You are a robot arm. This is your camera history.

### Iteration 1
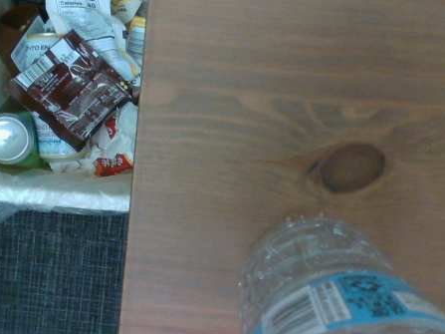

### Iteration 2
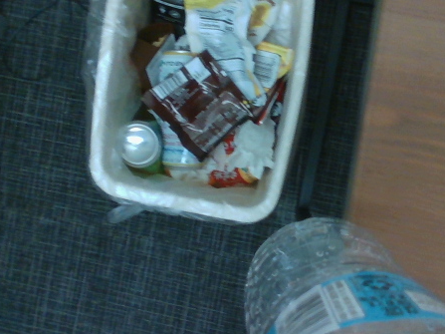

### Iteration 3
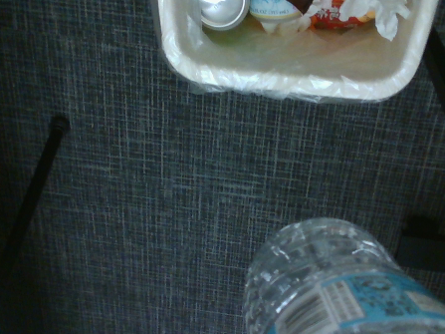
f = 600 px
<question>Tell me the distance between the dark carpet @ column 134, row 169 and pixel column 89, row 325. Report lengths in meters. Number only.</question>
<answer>0.395</answer>
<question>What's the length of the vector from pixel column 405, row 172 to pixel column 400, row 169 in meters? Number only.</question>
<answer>0.008</answer>
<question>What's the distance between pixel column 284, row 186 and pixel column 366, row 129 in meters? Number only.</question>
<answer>0.167</answer>
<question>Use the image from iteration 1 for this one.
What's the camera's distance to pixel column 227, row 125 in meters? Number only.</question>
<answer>0.262</answer>
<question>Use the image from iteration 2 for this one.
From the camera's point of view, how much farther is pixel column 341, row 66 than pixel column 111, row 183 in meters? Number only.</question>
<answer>0.328</answer>
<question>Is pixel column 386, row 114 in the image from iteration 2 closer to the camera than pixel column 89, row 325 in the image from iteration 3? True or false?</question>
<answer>True.</answer>
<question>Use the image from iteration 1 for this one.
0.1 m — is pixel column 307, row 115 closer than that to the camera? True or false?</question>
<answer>False.</answer>
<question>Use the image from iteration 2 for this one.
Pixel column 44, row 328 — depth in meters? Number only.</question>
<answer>1.075</answer>
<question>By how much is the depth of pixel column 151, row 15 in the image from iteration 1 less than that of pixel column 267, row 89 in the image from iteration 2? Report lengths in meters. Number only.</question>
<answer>0.464</answer>
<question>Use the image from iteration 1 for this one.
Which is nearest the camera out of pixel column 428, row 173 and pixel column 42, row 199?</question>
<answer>pixel column 428, row 173</answer>
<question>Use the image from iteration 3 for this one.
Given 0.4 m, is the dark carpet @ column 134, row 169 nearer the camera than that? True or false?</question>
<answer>False.</answer>
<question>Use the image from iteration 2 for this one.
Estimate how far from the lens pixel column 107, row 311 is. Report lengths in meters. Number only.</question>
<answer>1.061</answer>
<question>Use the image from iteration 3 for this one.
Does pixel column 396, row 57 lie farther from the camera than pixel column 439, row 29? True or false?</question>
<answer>False.</answer>
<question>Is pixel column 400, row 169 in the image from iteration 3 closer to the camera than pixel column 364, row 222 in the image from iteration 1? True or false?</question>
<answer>False.</answer>
